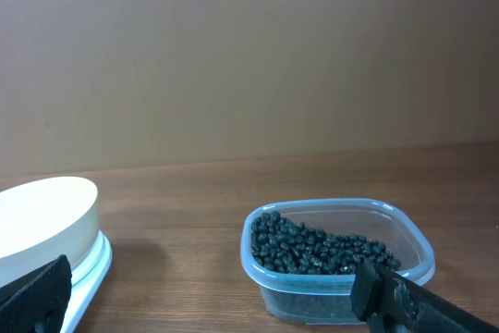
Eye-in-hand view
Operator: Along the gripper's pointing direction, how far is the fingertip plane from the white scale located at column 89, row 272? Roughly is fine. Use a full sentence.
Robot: Moving straight along its axis, the tool tip reaches the level of the white scale located at column 89, row 272 after 19cm.
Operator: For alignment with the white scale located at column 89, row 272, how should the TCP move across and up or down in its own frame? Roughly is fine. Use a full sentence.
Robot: To line the gripper up with the white scale located at column 89, row 272 in its own frame, it should move 15cm to the left and 18cm down.
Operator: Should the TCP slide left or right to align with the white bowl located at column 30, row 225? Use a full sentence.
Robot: From the hand's current position, the white bowl located at column 30, row 225 is to the left.
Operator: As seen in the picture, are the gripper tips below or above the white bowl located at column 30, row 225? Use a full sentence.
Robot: The gripper tips appear below the white bowl located at column 30, row 225 in the picture.
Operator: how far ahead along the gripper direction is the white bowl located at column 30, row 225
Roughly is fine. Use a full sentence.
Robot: In the pointing direction, the distance still to close between the jaws and the white bowl located at column 30, row 225 is 26cm.
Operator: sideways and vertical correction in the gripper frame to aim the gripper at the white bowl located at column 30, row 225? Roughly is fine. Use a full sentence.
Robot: To center the white bowl located at column 30, row 225 on the tool axis, the gripper moves 25cm to the left and 17cm down.
